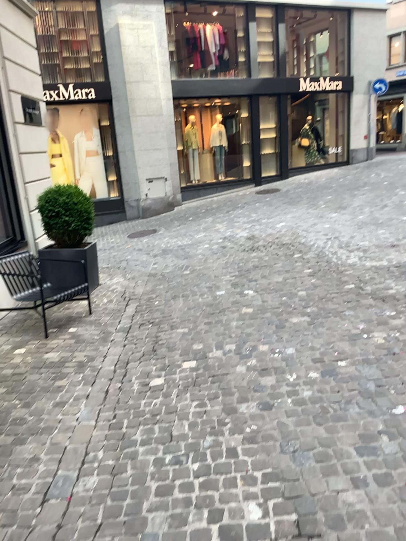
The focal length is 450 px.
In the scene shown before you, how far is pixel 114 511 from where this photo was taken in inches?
81.1

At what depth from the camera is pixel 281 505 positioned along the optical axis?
77.0 inches

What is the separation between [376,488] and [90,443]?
1549 millimetres

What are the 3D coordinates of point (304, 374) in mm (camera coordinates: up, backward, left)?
(-747, -3072, -698)

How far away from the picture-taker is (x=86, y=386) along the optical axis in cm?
332

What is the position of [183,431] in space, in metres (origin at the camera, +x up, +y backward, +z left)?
(-0.96, -2.61, 0.10)

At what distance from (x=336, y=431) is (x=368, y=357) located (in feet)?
3.02

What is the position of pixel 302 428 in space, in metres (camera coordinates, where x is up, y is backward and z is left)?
(-0.90, -2.47, -0.55)

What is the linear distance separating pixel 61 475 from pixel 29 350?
1.89 metres

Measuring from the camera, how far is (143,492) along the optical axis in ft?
7.06

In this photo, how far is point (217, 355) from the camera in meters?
3.56

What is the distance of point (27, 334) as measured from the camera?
176 inches

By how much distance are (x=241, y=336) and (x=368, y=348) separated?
1.05m

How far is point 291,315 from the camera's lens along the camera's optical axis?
13.8 ft

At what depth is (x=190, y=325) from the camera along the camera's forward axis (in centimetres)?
430

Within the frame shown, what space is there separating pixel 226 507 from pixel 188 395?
106 centimetres

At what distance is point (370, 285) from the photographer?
15.4 ft

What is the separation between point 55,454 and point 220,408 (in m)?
0.99
